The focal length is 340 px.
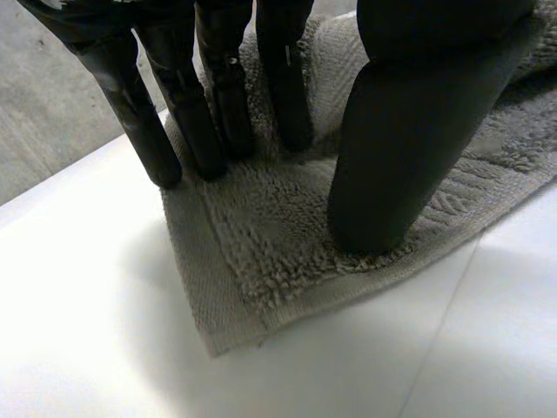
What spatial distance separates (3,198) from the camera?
1.452 ft

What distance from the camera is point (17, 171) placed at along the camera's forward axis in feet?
1.489

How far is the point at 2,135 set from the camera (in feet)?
1.438

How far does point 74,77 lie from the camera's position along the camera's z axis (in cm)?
48.9

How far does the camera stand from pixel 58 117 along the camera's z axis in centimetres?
48.0

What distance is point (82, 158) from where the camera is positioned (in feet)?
1.576

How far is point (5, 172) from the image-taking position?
445 mm

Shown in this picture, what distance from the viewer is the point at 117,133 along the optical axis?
1.769 feet

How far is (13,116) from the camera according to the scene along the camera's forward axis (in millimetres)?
445
